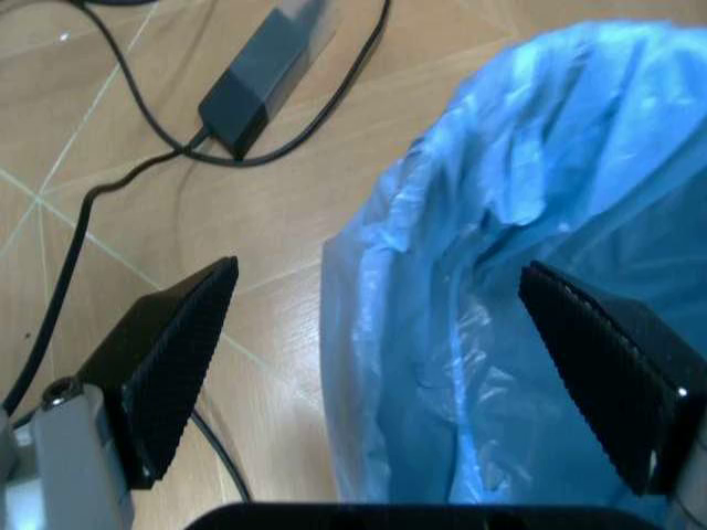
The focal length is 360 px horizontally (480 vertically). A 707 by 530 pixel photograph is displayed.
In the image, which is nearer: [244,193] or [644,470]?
[644,470]

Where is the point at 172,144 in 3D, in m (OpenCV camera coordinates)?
(-0.195, -0.100, 0.389)

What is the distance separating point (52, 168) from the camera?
382 mm

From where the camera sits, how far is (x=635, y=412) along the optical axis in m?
0.076

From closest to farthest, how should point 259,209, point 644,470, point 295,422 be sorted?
point 644,470, point 295,422, point 259,209

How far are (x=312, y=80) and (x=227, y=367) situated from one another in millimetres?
256

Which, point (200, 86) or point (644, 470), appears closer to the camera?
point (644, 470)

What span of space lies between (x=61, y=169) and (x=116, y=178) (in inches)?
2.38

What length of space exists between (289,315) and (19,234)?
0.289m

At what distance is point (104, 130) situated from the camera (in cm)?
39.3

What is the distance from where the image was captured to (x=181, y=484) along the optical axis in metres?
0.325

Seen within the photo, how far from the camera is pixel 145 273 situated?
36.4 centimetres

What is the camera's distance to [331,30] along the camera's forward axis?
0.426m

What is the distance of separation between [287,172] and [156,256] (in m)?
0.151

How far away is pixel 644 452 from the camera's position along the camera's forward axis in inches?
2.94

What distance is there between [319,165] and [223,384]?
198 millimetres

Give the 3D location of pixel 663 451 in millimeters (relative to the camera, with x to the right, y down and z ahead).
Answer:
(62, 28, 71)

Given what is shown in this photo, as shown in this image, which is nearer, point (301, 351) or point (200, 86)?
point (301, 351)

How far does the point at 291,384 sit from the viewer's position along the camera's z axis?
0.347 metres

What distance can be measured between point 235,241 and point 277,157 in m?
0.083

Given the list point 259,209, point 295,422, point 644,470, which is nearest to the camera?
point 644,470

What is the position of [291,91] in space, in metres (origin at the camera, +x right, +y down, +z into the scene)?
(-0.068, -0.149, 0.406)

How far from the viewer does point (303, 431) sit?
339mm
